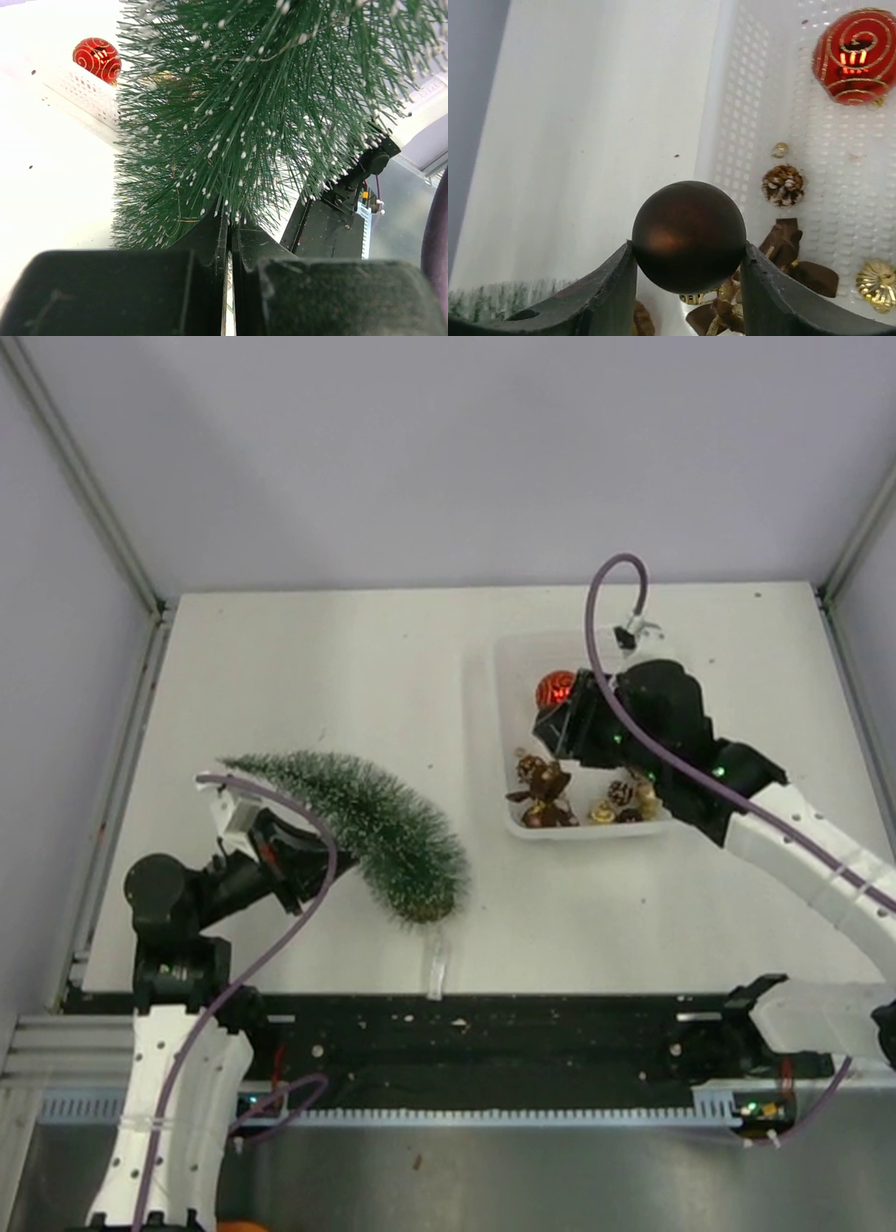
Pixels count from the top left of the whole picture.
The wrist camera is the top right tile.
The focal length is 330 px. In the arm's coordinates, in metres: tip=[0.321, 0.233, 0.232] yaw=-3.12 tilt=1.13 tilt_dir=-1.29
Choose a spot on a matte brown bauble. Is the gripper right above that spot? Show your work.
Matte brown bauble: pixel (688, 235)
Where the gripper would land: (691, 250)
Error right in the picture ≈ 0.013 m
Error up in the picture ≈ 0.004 m
Picture right, in the arm's axes = (cos(yaw), sin(yaw)) = (cos(-3.12), sin(-3.12)) = (-1.000, -0.022)
Picture up, in the arm's axes = (-sin(yaw), cos(yaw)) = (0.022, -1.000)
Move = error right × picture right + error up × picture up = 0.013 × (-1.000, -0.022) + 0.004 × (0.022, -1.000) = (-0.013, -0.004) m
Goal = tip + move = (0.321, 0.233) + (-0.013, -0.004) = (0.308, 0.229) m
Length of the move = √((-0.013)² + (-0.004)²) = 0.014 m
Lined up (within 0.02 m)? 0.014 < 0.02, so yes
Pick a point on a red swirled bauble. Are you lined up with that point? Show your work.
Red swirled bauble: pixel (861, 55)
Where the gripper would land: (691, 250)
Error right in the picture ≈ 0.078 m
Error up in the picture ≈ 0.160 m
Picture right, in the arm's axes = (cos(yaw), sin(yaw)) = (cos(-3.12), sin(-3.12)) = (-1.000, -0.022)
Picture up, in the arm's axes = (-sin(yaw), cos(yaw)) = (0.022, -1.000)
Move = error right × picture right + error up × picture up = 0.078 × (-1.000, -0.022) + 0.160 × (0.022, -1.000) = (-0.074, -0.162) m
Goal = tip + move = (0.321, 0.233) + (-0.074, -0.162) = (0.247, 0.071) m
Length of the move = √((-0.074)² + (-0.162)²) = 0.178 m
Lined up (within 0.02 m)? 0.178 ≥ 0.02, so no
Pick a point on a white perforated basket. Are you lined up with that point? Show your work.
White perforated basket: pixel (743, 126)
Where the gripper would land: (691, 250)
Error right in the picture ≈ -0.026 m (as if seen from straight overhead; perspective puts the point's pixel right of the landing spot)
Error up in the picture ≈ 0.126 m
Picture right, in the arm's axes = (cos(yaw), sin(yaw)) = (cos(-3.12), sin(-3.12)) = (-1.000, -0.022)
Picture up, in the arm's axes = (-sin(yaw), cos(yaw)) = (0.022, -1.000)
Move = error right × picture right + error up × picture up = -0.026 × (-1.000, -0.022) + 0.126 × (0.022, -1.000) = (0.029, -0.125) m
Goal = tip + move = (0.321, 0.233) + (0.029, -0.125) = (0.350, 0.108) m
Length of the move = √(0.029² + (-0.125)²) = 0.128 m
Lined up (within 0.02 m)? 0.128 ≥ 0.02, so no
